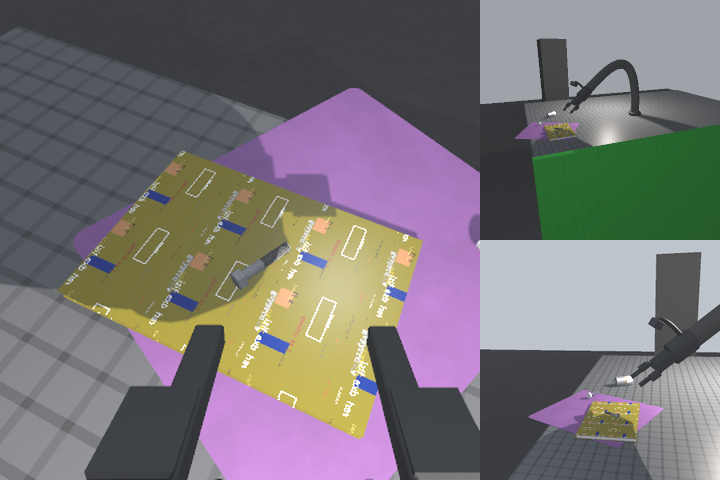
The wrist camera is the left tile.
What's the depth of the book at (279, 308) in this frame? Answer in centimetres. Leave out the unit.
24.8
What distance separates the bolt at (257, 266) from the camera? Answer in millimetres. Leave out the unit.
256
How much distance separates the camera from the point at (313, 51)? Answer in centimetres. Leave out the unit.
185.3
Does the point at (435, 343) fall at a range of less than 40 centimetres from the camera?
Yes
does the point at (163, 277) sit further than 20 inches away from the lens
No
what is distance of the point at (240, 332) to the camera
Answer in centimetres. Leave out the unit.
24.2
